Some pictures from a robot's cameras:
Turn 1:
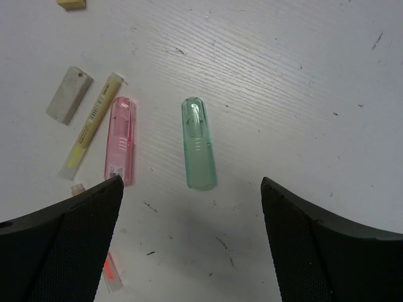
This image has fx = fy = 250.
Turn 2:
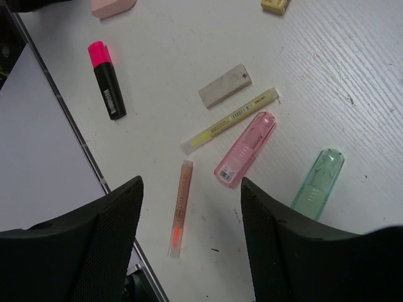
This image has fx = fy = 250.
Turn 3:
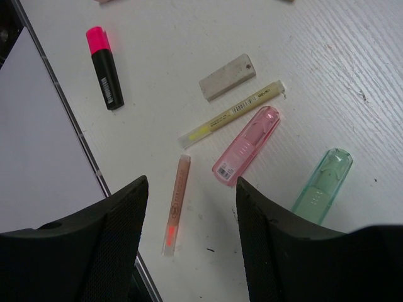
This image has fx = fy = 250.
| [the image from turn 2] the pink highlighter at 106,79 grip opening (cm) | 2.7 |
